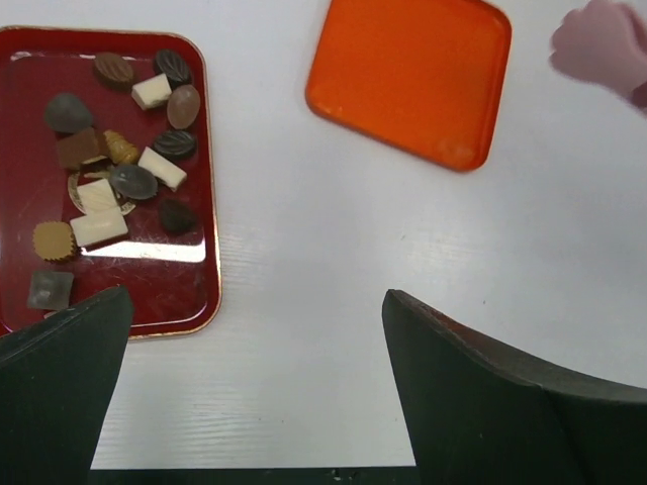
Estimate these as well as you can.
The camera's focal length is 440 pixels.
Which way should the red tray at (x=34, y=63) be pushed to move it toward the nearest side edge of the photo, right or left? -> left
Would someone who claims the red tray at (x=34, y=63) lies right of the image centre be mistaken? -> yes
